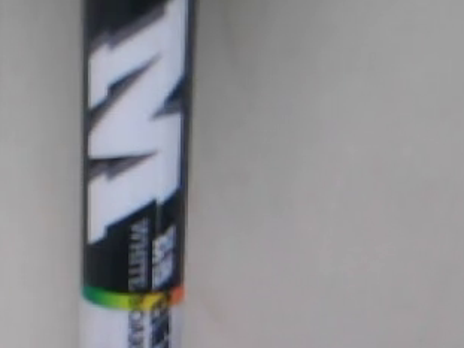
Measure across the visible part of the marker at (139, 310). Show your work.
Actual size ≈ 1.2 cm
Endpoints: (81, 310), (180, 311)
Size in the image = sqrt((180 - 81)^2 + (311 - 310)^2) = 99 px
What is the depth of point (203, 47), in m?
0.121
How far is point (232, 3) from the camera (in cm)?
11.8
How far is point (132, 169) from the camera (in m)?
0.085
